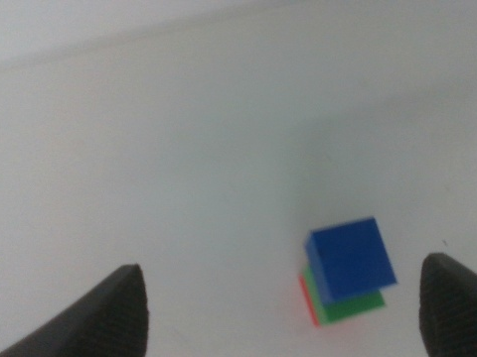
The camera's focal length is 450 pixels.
Q1. I need the distance from the fingertips to the blue cube at (351, 259). (Unit: millimetres) Digits only.
A1. 217

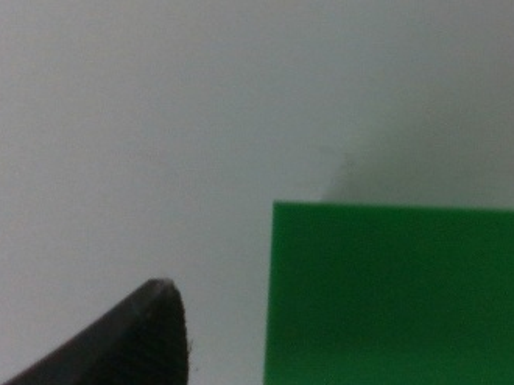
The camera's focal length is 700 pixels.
Q2. I need the distance from the fingertips to the green cube at (411, 312). (Unit: millimetres) Digits only.
A2. 16

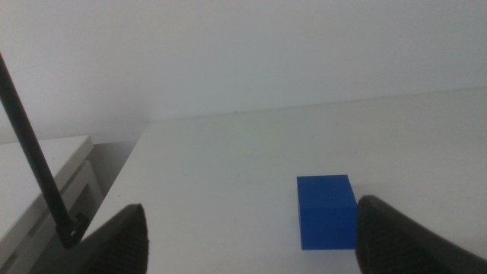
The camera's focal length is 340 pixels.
Q3. I need the distance from the fingertips to the blue cube. (Unit: millimetres) Digits only.
A3. 201

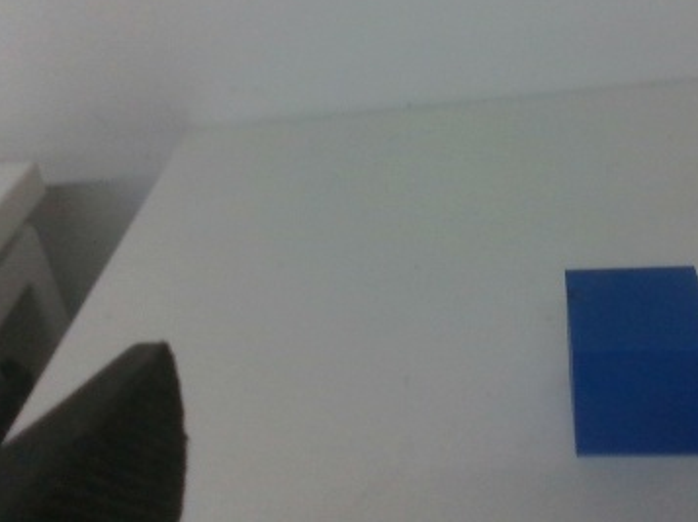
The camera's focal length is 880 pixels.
Q4. I need the distance from the fingertips to the blue cube. (Unit: millimetres) Digits only.
A4. 202

